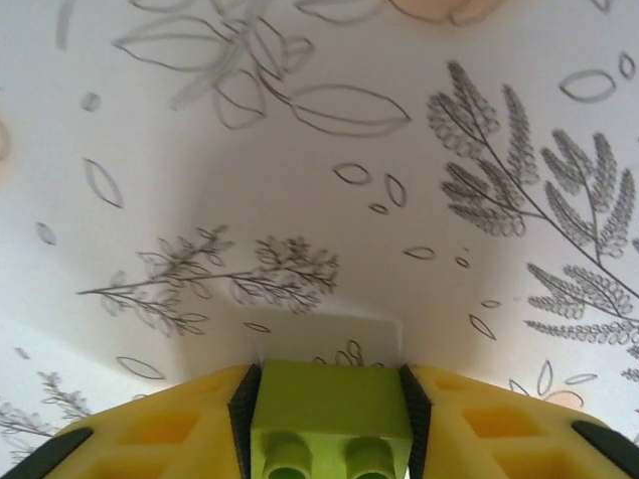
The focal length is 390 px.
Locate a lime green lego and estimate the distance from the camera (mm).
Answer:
(330, 421), 77 mm

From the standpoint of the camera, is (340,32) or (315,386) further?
(315,386)

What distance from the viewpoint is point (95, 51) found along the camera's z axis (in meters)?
0.07

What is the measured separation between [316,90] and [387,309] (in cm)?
4.7

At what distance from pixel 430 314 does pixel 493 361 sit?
2.1cm

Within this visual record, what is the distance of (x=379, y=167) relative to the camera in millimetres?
72

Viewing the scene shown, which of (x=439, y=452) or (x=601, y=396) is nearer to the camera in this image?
(x=439, y=452)

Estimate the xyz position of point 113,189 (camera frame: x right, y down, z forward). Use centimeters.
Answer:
(-4.0, -1.0, 7.6)

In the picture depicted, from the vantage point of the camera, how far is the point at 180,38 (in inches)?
2.54

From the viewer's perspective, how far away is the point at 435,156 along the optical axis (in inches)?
2.80

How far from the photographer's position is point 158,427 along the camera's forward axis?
2.79 inches

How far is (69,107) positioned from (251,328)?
2.18 inches

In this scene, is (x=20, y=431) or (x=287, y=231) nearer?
(x=287, y=231)

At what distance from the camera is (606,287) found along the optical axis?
0.266 feet

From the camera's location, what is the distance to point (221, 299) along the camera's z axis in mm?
85

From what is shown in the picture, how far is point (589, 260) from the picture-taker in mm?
79

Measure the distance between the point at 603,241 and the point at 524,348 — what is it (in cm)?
2.9

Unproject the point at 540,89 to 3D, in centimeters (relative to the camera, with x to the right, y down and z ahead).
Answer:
(3.8, -2.6, 6.6)
